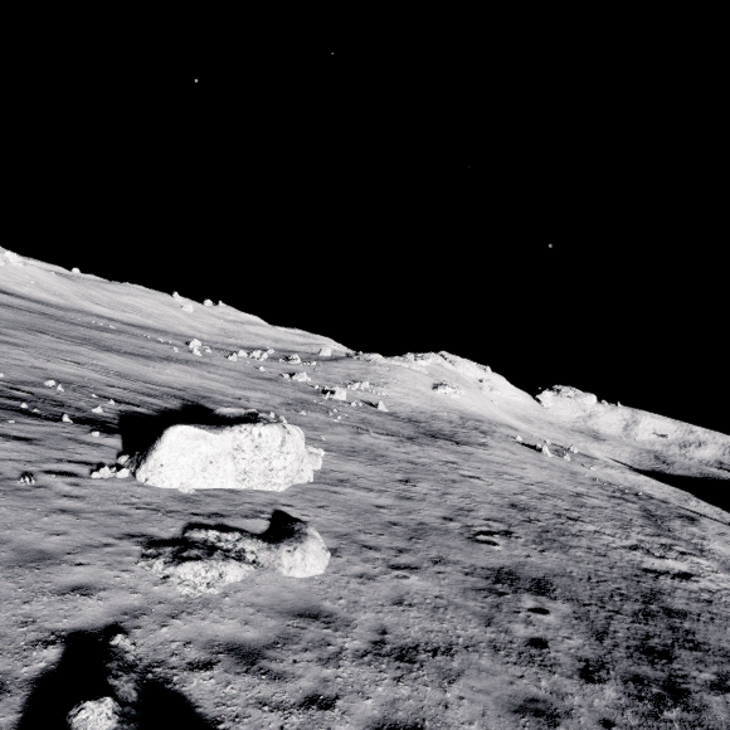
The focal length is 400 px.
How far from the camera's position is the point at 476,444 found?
1762 inches

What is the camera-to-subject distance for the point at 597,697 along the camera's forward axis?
7.82 metres

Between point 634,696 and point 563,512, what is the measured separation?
16234mm

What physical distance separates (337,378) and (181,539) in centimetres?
6381

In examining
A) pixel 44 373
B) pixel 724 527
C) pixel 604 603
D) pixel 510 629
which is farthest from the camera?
pixel 724 527

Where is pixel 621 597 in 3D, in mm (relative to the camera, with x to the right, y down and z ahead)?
(8646, 7852, 13610)

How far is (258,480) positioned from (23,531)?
638 cm

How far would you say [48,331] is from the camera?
33.7 metres

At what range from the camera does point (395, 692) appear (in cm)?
646

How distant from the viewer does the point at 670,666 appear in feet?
32.4

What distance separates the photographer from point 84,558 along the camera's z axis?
7.42m

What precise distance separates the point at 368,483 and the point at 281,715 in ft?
44.0

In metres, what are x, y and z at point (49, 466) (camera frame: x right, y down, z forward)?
(-8.06, 2.61, 10.55)

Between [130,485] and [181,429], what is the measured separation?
1.85m

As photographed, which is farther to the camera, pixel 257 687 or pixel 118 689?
pixel 257 687

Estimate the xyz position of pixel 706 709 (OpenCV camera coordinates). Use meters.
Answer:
(7.18, 7.24, 8.50)

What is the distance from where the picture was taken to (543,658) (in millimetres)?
8607

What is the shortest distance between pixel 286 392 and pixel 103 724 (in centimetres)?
3917

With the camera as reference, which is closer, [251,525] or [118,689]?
[118,689]

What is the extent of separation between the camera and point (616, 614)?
1204 centimetres

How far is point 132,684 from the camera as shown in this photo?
518 cm

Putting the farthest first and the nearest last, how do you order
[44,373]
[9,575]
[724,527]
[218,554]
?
[724,527] > [44,373] > [218,554] > [9,575]

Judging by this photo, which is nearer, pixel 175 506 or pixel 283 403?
pixel 175 506
